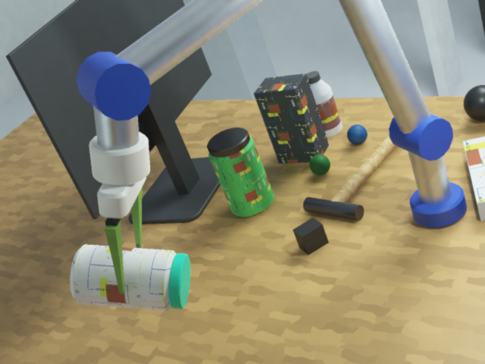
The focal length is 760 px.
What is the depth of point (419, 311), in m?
1.06
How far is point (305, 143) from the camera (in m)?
1.48
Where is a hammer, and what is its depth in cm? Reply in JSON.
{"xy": [350, 188], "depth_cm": 133.6}
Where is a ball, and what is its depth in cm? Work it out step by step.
Pixel: (320, 164)
Endpoints: (309, 164), (330, 164)
Apparent size = 330 - 309 = 21 px
Real size ~ 3.8 cm
Depth = focal length * real size / apparent size = 760 * 3.8 / 21 = 137.5 cm
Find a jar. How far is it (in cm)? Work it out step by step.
Pixel: (141, 276)
Endpoints: (70, 272), (189, 282)
Apparent size = sqrt((189 - 70)**2 + (282 - 272)**2) = 119 px
Real size ~ 15.5 cm
Depth = focal length * real size / apparent size = 760 * 15.5 / 119 = 99.0 cm
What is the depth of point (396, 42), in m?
1.05
